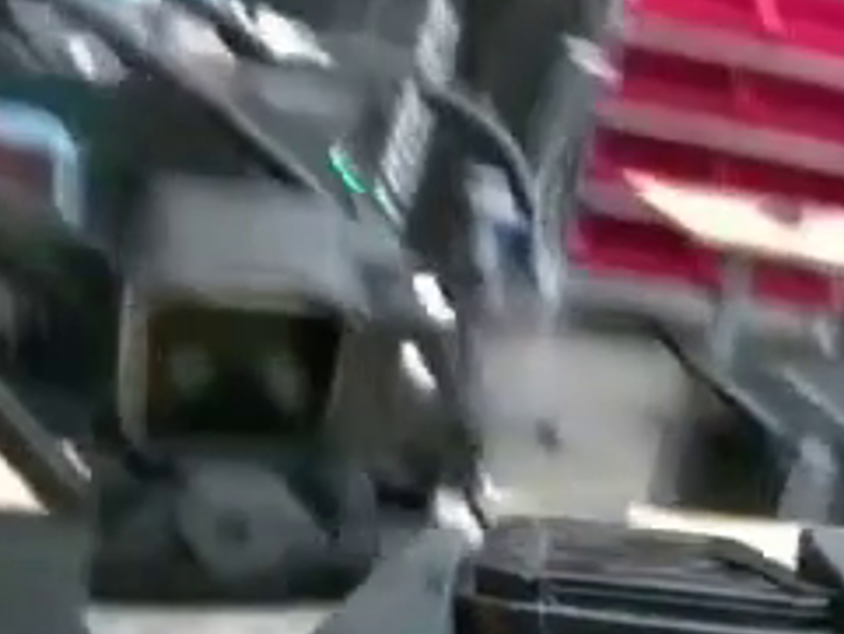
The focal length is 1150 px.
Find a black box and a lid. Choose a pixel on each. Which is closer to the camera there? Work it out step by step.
Black box: pixel (817, 439), depth ≈ 228.7 cm
Lid: pixel (586, 586), depth ≈ 9.0 cm
Depths: 9.0 < 228.7
Closer to the camera: lid
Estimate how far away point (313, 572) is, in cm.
23.6
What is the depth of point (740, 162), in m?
3.96
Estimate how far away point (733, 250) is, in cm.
320.9
